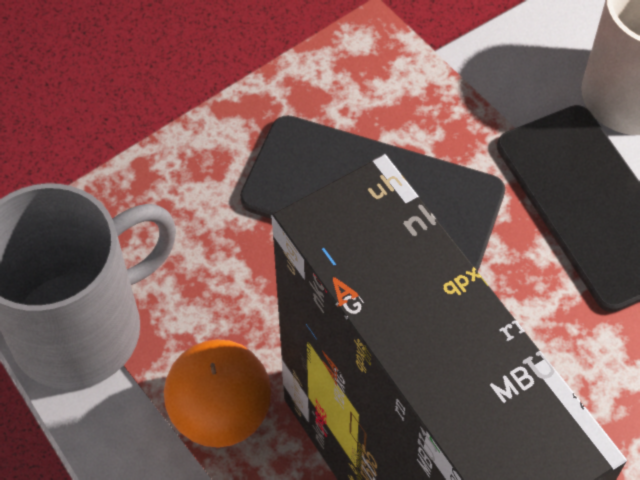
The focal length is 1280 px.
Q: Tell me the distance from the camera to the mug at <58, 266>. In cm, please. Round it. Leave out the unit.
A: 79
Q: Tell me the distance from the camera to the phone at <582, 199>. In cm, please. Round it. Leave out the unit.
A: 82
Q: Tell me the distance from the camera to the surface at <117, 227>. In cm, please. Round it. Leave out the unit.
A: 72
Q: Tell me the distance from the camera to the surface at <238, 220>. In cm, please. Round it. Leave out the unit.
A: 82
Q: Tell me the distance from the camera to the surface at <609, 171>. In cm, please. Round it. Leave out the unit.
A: 83
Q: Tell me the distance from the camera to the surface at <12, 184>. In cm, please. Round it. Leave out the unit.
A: 158
